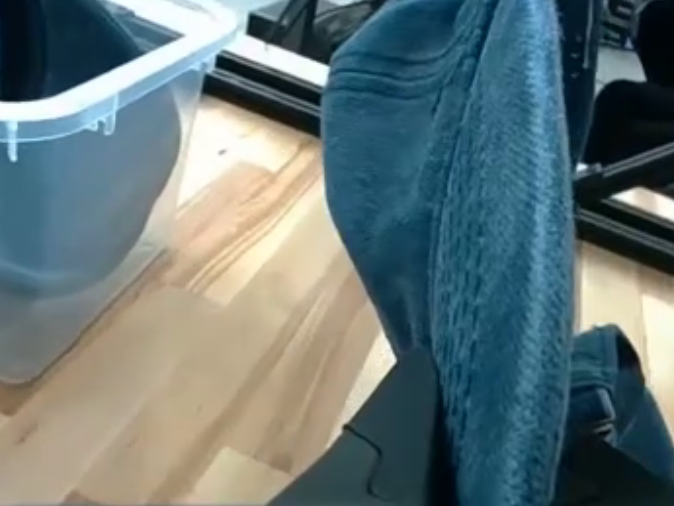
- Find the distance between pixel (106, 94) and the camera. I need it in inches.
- 9.8 inches
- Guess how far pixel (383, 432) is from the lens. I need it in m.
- 0.072 metres
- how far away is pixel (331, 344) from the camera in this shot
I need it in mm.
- 379 millimetres
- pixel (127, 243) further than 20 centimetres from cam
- yep
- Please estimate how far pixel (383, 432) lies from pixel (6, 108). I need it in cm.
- 19.5 centimetres
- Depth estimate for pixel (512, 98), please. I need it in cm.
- 8.3 centimetres
